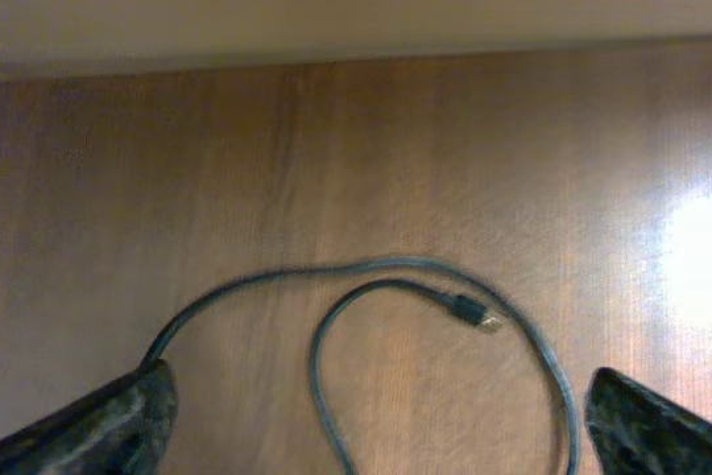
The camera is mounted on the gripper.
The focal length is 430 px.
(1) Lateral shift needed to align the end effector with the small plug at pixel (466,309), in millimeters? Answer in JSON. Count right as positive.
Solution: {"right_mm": 50}
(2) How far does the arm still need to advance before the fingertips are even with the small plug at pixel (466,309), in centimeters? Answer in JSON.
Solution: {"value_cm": 15.8}
